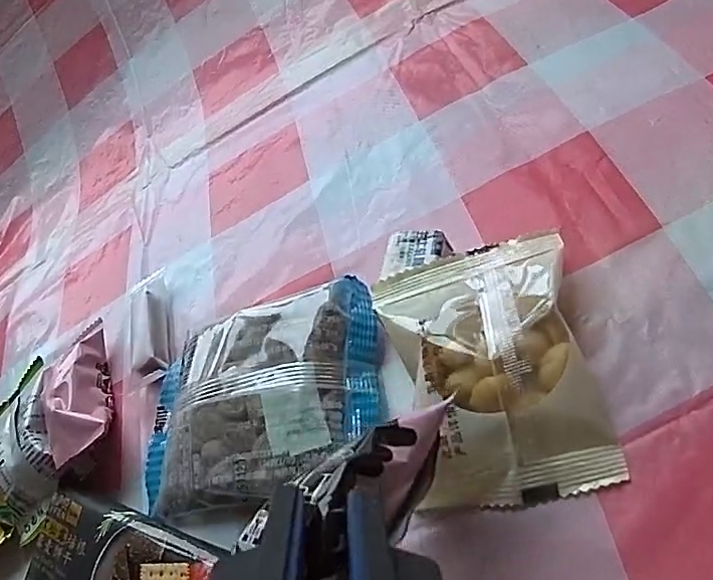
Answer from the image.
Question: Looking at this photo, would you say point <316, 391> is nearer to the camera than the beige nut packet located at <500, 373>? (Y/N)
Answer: N

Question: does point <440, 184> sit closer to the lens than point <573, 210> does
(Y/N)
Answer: N

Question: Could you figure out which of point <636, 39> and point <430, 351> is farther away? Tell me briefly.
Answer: My answer is point <636, 39>.

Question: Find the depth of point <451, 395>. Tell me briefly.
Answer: Somewhere near 16.6 cm.

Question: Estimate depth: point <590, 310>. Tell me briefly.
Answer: Around 18.1 cm.

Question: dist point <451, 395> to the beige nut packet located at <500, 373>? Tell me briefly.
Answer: My estimate is 1.5 cm.

